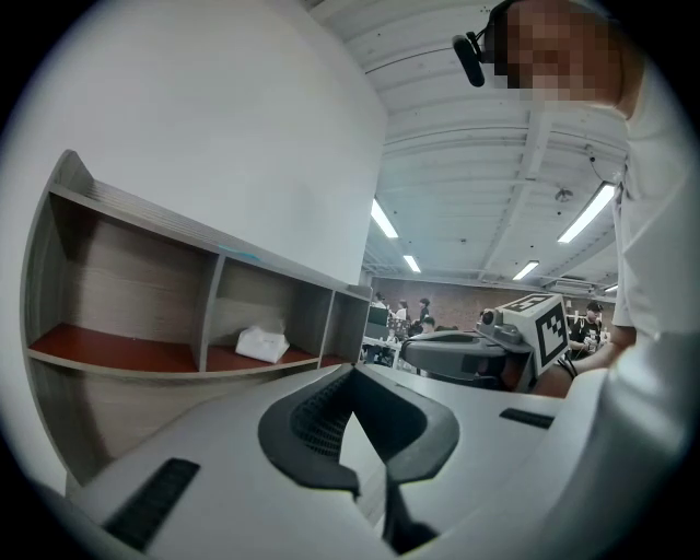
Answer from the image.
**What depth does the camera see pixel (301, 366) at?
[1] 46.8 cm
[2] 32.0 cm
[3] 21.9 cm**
1

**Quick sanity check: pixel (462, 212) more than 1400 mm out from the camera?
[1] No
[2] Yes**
2

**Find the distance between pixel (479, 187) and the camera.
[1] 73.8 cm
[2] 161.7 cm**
2

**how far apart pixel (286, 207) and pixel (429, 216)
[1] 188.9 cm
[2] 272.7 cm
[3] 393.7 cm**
2

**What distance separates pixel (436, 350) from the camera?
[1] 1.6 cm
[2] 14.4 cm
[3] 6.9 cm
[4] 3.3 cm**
2

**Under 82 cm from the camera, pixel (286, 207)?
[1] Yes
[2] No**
1

